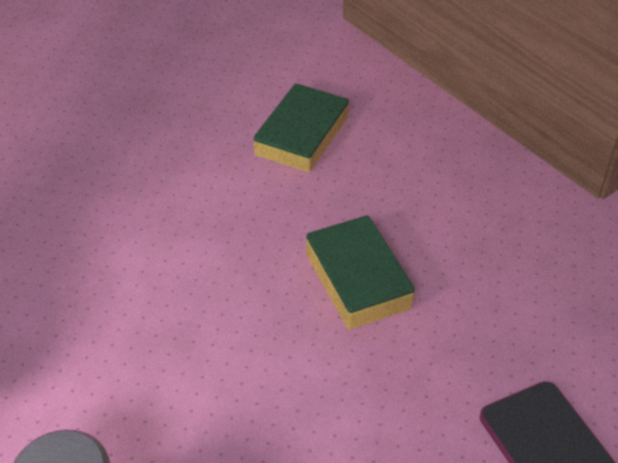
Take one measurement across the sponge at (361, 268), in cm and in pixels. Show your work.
Physical size ≈ 7.0 cm
Edge pixels: (325, 289), (392, 252)
Size in pixels = √((392 − 325)² + (289 − 252)²) = 77 px
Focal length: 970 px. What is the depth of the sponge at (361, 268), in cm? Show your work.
Distance = focal length × physical size ÷ size in pixels = 970 × 7.0 ÷ 77 = 88.2 cm
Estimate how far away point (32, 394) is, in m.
0.82
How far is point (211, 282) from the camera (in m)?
0.91
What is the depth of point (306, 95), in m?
1.06
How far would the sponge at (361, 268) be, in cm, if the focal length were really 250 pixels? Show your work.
Distance = focal length × physical size ÷ size in pixels = 250 × 7.0 ÷ 77 = 22.7 cm
